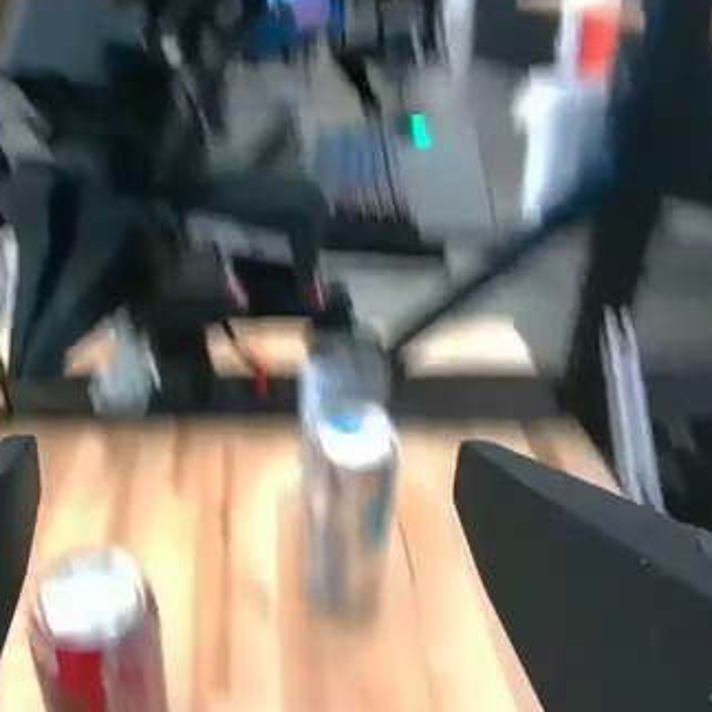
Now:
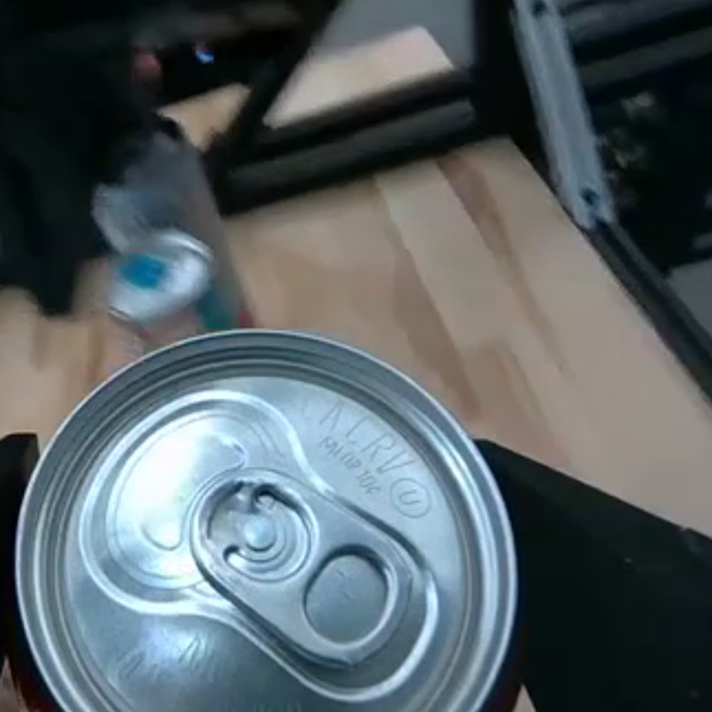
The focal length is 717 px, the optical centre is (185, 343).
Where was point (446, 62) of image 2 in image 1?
[529, 358]
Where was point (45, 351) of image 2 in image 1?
[181, 483]
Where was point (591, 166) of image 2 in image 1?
[646, 461]
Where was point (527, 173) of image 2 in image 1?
[591, 455]
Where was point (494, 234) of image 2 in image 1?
hidden
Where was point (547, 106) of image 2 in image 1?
[618, 409]
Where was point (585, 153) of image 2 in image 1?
[642, 450]
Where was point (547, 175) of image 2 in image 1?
[607, 460]
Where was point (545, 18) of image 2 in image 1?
[625, 347]
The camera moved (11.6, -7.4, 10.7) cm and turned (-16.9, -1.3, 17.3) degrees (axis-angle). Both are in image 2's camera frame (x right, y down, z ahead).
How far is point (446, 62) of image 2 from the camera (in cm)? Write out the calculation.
Match in image 1: (529, 358)
Lens distortion: small
Corrected for the turn = (529, 358) rotated by (16.9, 1.3, -17.3) degrees = (526, 28)
Shift in x = 526 - 446 = 80 px
Pixels from centre = 526 - 185 = 341 px
Depth = (focal length * move right - pixels from centre * move ahead) / shift = (717 * 11.6 - 341 * 10.7) / 80 = (8317.2 - 3648.7) / 80 = 4668.5 / 80 = 58.4 cm
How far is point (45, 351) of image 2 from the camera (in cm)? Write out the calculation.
Match in image 1: (181, 483)
Lens distortion: small
Corrected for the turn = (181, 483) rotated by (16.9, 1.3, -17.3) degrees = (207, 265)
Shift in x = 207 - 45 = 162 px
Pixels from centre = 207 - 185 = 22 px
Depth = (focal length * move right - pixels from centre * move ahead) / shift = (717 * 11.6 - 22 * 10.7) / 162 = (8317.2 - 235.4) / 162 = 8081.8 / 162 = 49.9 cm
